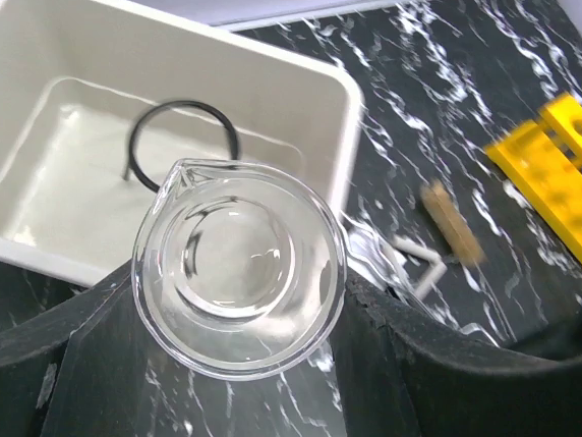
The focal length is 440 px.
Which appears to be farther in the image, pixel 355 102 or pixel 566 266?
pixel 566 266

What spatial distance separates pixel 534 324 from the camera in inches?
18.78

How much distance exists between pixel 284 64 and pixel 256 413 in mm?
292

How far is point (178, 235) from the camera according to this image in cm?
12.8

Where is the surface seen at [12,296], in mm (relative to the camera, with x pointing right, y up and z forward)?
(-244, -69, 362)

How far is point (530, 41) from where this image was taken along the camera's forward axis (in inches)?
24.83

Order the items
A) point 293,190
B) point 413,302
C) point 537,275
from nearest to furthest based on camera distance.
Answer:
point 293,190
point 413,302
point 537,275

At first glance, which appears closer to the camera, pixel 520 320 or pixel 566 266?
pixel 520 320

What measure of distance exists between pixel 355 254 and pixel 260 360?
0.334m

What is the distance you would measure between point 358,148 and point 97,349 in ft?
1.444

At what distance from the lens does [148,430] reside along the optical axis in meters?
0.355

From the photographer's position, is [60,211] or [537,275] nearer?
[60,211]

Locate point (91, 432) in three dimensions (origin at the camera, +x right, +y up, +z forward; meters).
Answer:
(-0.042, -0.045, 0.089)

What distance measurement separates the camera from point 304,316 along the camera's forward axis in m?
0.129

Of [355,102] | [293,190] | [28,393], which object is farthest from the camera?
[355,102]

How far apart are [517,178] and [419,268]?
0.561 ft

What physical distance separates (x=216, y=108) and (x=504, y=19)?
1.533 feet

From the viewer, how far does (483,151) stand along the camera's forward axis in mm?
543

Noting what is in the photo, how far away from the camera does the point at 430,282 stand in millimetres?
458

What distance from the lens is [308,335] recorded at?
0.129 meters

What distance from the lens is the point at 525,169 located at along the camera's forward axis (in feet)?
1.735

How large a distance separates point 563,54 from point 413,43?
22.3cm

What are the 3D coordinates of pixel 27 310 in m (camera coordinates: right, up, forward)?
(-0.229, -0.080, 0.362)
